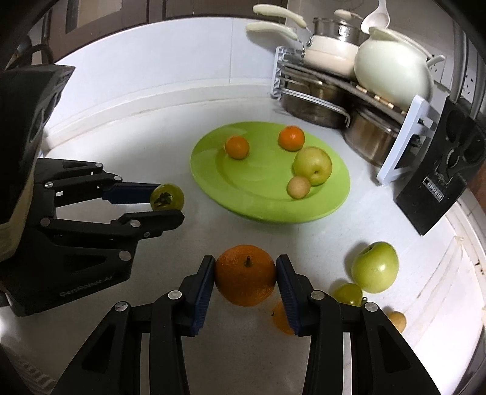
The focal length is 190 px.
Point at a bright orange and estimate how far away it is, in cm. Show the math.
Pixel: (237, 147)
Endpoints: (224, 145), (249, 149)
Apparent span = sqrt((249 - 224)^2 + (149 - 145)^2) = 25 px
True span: about 3.4 cm
Depth = focal length * true span / apparent span = 190 * 3.4 / 25 = 25.8 cm
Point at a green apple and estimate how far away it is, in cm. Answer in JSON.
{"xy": [375, 268], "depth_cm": 12.4}
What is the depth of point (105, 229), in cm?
8.2
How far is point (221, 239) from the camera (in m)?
0.179
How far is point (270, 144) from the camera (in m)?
0.291
